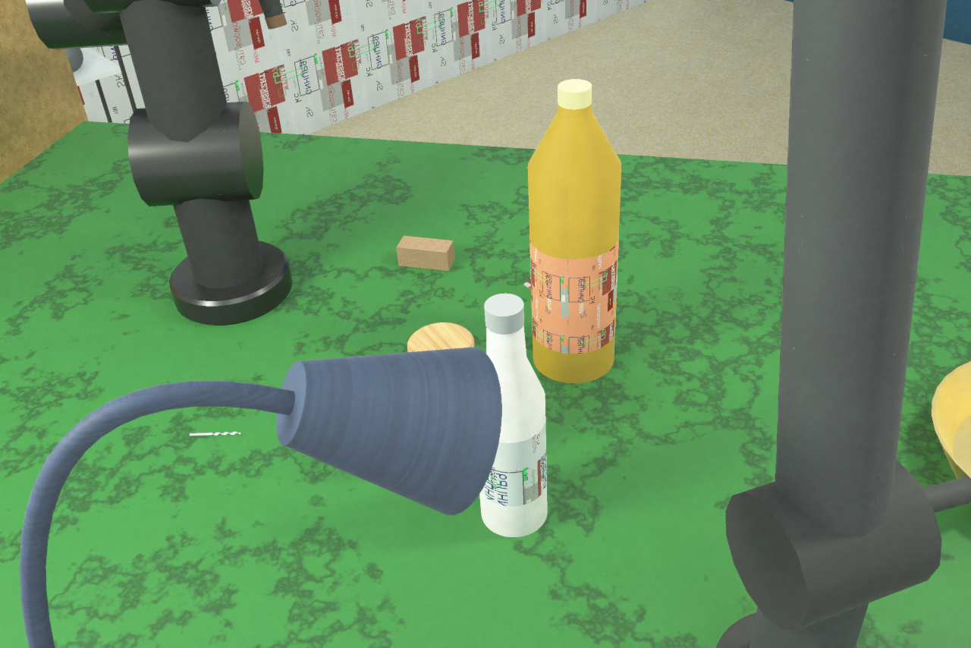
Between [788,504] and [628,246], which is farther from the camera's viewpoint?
[628,246]

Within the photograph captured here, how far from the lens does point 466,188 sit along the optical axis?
134.2 centimetres

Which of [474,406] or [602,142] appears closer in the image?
[474,406]

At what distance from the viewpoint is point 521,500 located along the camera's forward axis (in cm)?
80.2

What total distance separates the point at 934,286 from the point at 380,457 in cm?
87.8

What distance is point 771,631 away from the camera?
617mm

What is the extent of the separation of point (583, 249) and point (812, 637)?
416 mm

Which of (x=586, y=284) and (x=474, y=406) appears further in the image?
(x=586, y=284)

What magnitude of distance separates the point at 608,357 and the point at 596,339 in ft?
0.13

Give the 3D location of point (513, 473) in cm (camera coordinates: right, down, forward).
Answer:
(2.4, 12.4, 78.1)

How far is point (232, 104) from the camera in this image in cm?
102.1

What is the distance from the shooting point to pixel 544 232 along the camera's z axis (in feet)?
2.93

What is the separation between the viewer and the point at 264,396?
430mm

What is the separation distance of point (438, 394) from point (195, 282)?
75.3 centimetres

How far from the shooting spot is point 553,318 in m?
0.95

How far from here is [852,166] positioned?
1.453ft

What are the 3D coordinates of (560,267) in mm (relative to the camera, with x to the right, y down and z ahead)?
(73, -54, 906)
